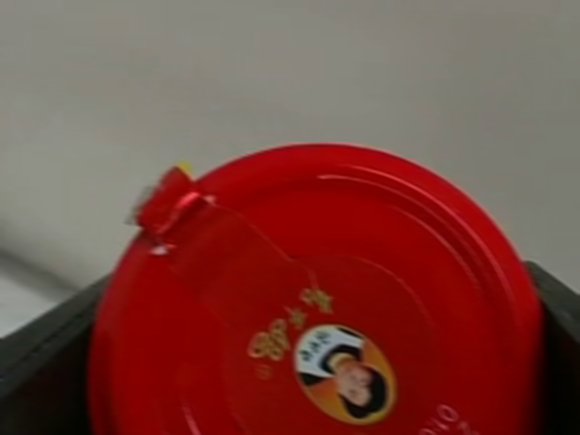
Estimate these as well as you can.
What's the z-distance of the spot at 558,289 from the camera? The depth is 12.4 centimeters.
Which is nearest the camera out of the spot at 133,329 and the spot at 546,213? Should be the spot at 133,329.
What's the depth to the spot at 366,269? I'd estimate 11.4 centimeters.
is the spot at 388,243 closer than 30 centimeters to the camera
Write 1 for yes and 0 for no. 1
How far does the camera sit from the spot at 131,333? It's roughly 11.1 centimeters from the lens.
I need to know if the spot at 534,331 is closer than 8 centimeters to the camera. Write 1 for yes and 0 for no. 0
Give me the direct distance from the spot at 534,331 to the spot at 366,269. Roughly 2.6 centimeters in a straight line.
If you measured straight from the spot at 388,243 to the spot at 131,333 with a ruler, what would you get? About 3.8 centimeters apart.
